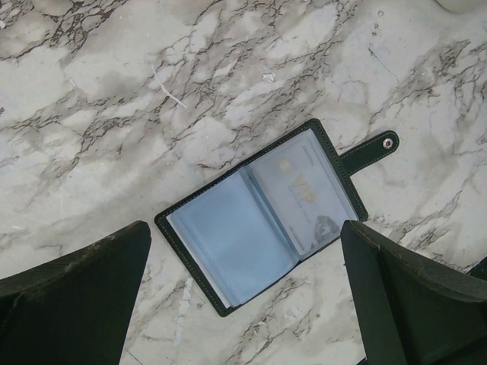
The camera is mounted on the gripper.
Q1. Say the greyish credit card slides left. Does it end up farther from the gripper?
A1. No.

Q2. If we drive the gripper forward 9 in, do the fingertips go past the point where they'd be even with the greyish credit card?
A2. Yes.

